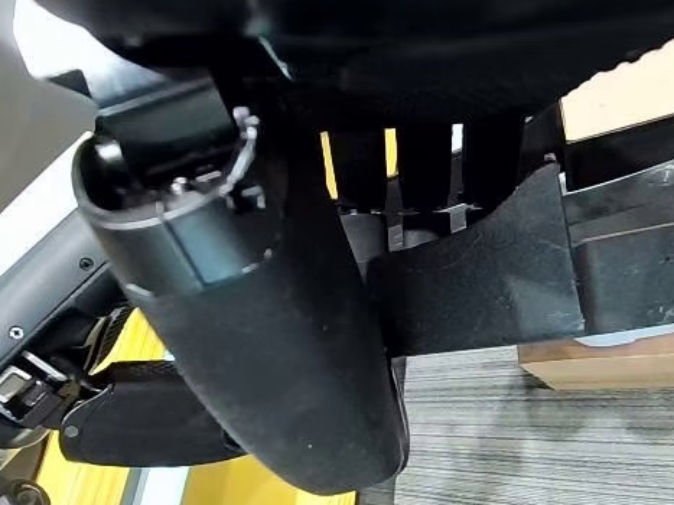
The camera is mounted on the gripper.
Does the camera see the surface at x=322, y=394 from a shorter distance than the surface at x=55, y=355? Yes or no? Answer: Yes.
Does the camera see the surface at x=230, y=410 from a shorter distance than the surface at x=468, y=491? Yes or no? Answer: Yes.
Does the camera see the surface at x=315, y=486 from a shorter distance than the surface at x=120, y=325? Yes or no? Answer: Yes.
From this vantage point, how far off is the surface at x=394, y=273, in meters? Tell me briefly. Answer: 0.08 m from the camera.
